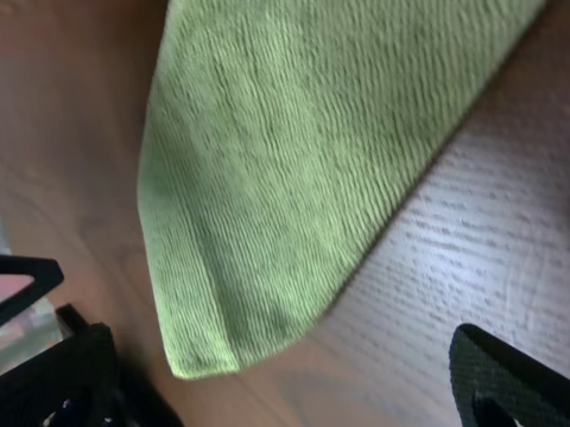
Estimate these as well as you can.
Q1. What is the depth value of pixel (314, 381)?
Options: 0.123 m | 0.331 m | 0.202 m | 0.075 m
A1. 0.202 m

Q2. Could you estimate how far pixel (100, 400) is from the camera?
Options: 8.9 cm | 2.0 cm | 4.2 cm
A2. 8.9 cm

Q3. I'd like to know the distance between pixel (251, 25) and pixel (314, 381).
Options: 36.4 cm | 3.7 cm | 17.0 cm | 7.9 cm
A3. 17.0 cm

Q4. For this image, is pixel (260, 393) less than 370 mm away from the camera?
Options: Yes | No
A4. Yes

